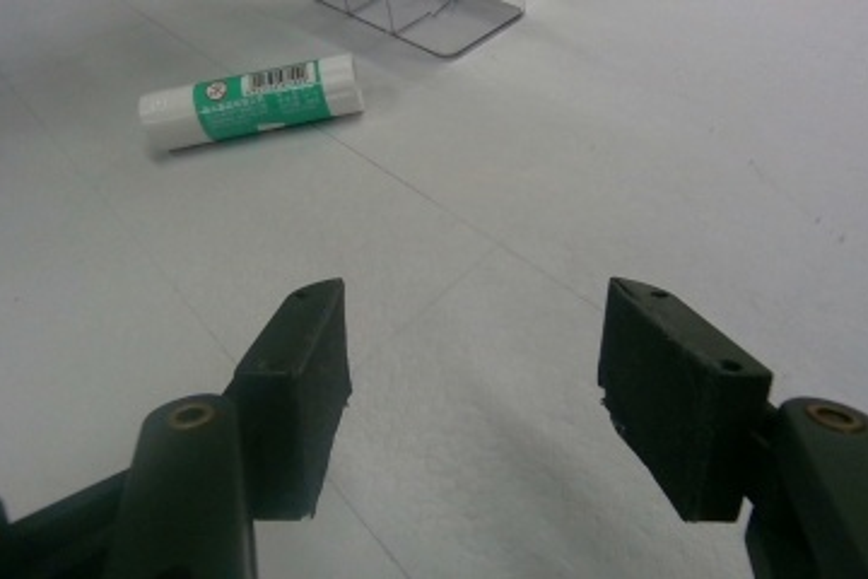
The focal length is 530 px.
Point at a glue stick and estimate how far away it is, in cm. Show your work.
Position in the image: (220, 109)
Endpoints: (144, 125), (354, 82)
Span in pixels = √((354 − 144)² + (125 − 82)²) = 214 px
Actual span ≈ 9.4 cm
Depth = focal length × actual span ÷ span in pixels = 530 × 9.4 ÷ 214 = 23.3 cm
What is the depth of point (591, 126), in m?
0.215
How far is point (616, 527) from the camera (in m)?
0.128
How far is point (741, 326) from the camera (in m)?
0.154
